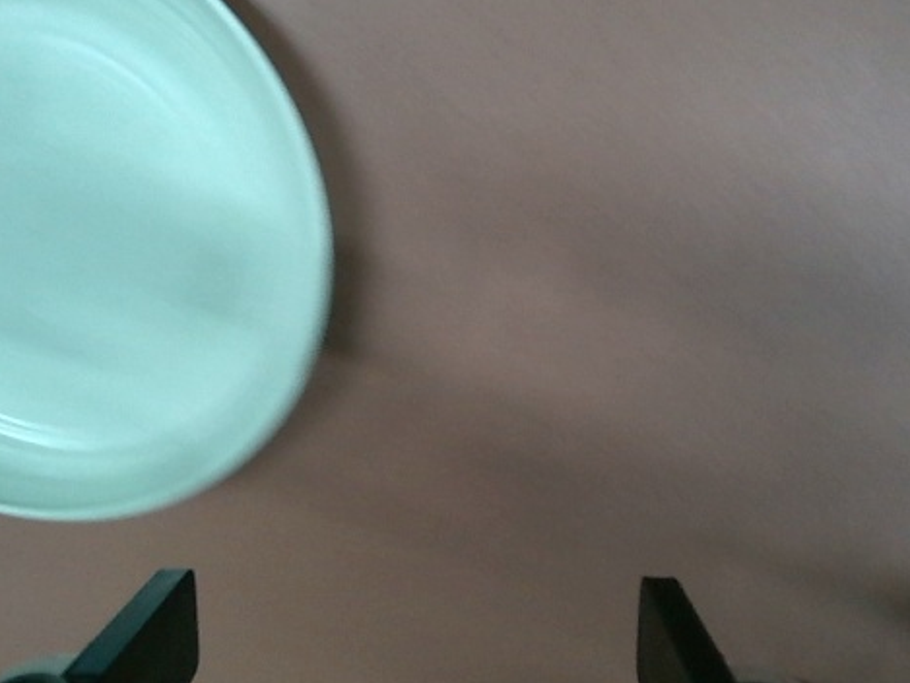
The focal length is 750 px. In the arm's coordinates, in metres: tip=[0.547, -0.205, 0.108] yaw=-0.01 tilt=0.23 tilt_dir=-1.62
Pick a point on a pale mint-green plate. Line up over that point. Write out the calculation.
Pale mint-green plate: at (86, 266)
Where the gripper would land: (439, 410)
Offset right in the image ≈ -0.117 m
Offset up in the image ≈ 0.057 m
Image right, in the arm's axes = (cos(yaw), sin(yaw)) = (cos(-0.01), sin(-0.01)) = (1.000, -0.010)
Image up, in the arm's axes = (-sin(yaw), cos(yaw)) = (0.010, 1.000)
Move = offset right × image right + offset up × image up = -0.117 × (1.000, -0.010) + 0.057 × (0.010, 1.000) = (-0.116, 0.058) m
Target = tip + move = (0.547, -0.205) + (-0.116, 0.058) = (0.431, -0.147) m
Length of the move = √((-0.116)² + 0.058²) = 0.130 m
Lined up already (within 0.02 m)? 0.130 ≥ 0.02, so no
